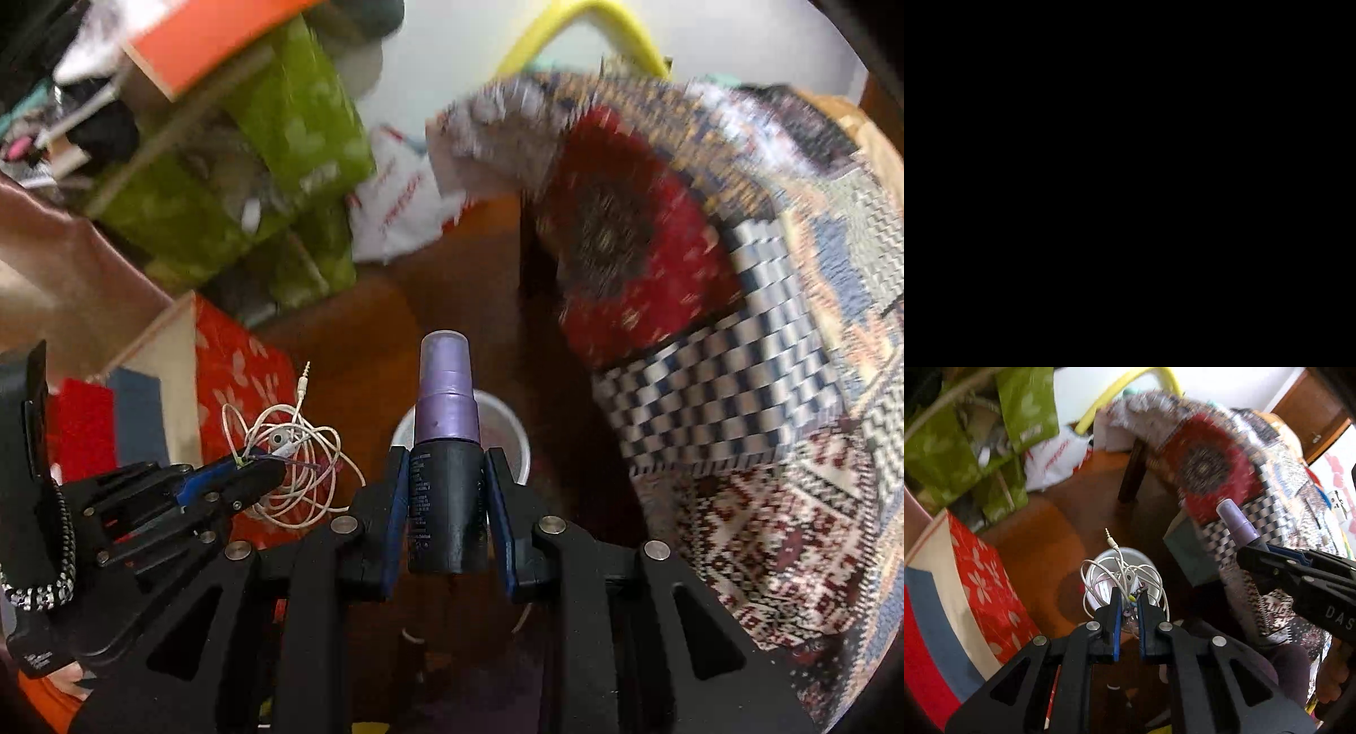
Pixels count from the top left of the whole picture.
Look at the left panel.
d(pixel column 404, row 507, the purple cap @ column 447, row 409): 36 millimeters.
Distance (pixel column 408, row 269, pixel column 531, row 469): 524 millimeters.
distance from camera to the purple cap @ column 447, row 409: 116 millimeters.
measured depth of pixel column 531, row 469: 603 millimeters.
how much farther pixel column 599, row 146 is than pixel column 404, row 507: 123 millimeters.
